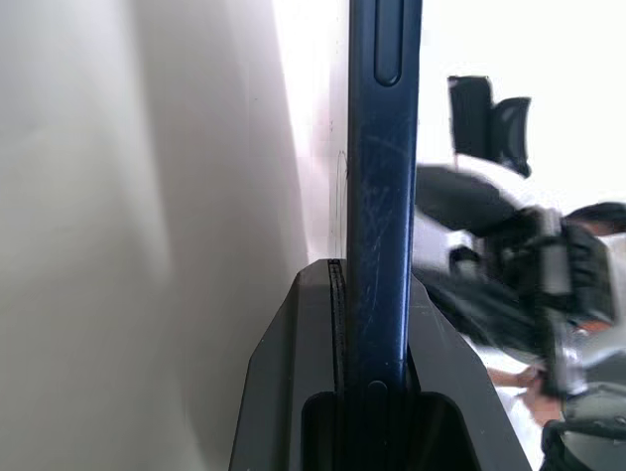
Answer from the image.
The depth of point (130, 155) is 81 millimetres.
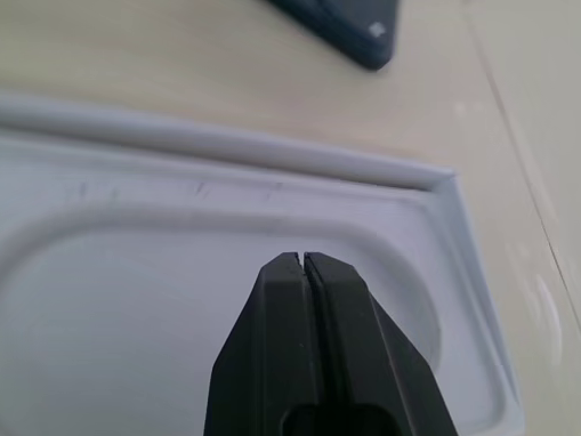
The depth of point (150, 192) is 111 millimetres.
